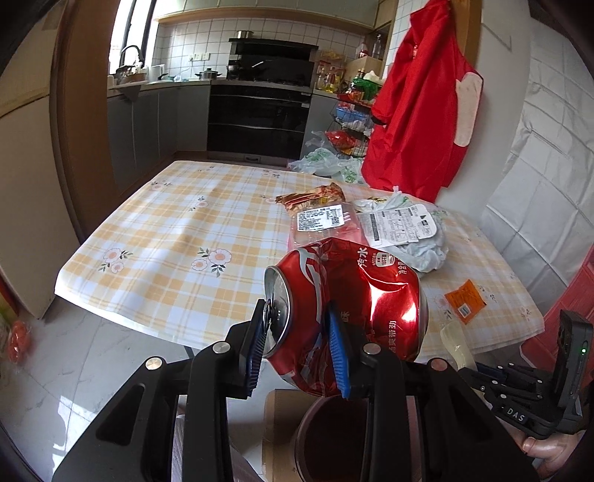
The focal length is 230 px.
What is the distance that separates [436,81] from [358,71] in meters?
0.941

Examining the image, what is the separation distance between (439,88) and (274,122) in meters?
1.591

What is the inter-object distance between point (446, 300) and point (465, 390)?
1.369 ft

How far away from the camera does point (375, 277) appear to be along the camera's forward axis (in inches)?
5.08

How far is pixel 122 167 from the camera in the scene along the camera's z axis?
1.096 metres

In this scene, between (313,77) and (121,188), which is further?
(313,77)

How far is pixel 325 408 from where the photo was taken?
1.054 feet

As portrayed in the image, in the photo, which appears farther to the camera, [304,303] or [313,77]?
[313,77]

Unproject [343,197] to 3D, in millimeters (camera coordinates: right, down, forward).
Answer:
(101, -103, 468)

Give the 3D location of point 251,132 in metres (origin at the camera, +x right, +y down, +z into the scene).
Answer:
(-0.398, -1.039, 1.867)

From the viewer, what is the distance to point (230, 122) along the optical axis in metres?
1.789

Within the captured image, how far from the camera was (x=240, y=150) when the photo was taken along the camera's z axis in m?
1.976

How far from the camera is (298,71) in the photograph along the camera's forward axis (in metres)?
1.821

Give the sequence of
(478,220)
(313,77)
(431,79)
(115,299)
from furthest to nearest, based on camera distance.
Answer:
(313,77) > (478,220) > (431,79) > (115,299)

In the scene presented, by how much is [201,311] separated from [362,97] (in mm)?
1490

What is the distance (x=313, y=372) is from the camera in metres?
0.098

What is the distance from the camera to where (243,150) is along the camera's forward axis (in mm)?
1977

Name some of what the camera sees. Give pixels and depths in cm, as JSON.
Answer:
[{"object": "dark round bin", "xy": [330, 438], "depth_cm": 29.0}, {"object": "crushed red cola can", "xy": [356, 297], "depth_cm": 12.4}, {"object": "oven", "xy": [260, 111], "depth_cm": 174.3}, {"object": "yellow checked cloth", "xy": [167, 237], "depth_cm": 38.1}, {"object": "red apron", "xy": [420, 104], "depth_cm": 54.0}]
